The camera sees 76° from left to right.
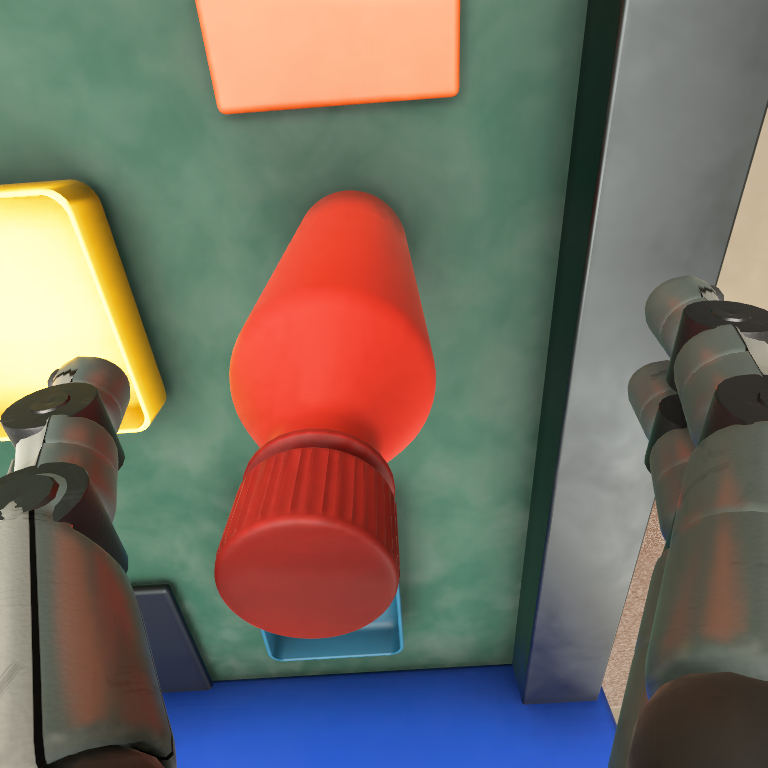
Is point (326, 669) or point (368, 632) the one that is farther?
point (326, 669)

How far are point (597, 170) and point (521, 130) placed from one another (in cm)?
4.2

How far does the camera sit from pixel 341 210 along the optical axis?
0.602 feet

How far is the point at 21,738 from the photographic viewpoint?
4.7 cm

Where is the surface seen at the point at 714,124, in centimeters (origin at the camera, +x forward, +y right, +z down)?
(18.3, 12.3, -9.7)

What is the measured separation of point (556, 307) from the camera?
0.818 ft

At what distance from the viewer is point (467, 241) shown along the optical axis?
239 millimetres

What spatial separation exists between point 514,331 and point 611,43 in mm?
129

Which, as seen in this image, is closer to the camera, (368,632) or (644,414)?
(644,414)

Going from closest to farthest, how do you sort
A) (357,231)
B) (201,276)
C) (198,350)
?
(357,231), (201,276), (198,350)

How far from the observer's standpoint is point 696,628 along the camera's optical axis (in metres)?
0.044

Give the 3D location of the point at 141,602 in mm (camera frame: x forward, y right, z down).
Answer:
(356, -175, 158)

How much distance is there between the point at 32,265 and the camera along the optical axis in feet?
0.772

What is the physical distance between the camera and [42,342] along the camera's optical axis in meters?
0.256

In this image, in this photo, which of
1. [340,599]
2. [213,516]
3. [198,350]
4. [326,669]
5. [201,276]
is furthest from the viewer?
[326,669]

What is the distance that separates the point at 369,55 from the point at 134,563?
346mm

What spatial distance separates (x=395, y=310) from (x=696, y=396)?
0.201 ft

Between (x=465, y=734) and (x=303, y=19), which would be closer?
(x=303, y=19)

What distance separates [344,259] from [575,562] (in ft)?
0.858

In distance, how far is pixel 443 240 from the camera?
0.781 feet

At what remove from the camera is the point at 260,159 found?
218 mm

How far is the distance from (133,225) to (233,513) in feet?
0.677

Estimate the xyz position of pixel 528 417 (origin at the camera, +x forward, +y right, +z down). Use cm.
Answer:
(29.2, 8.6, 2.0)
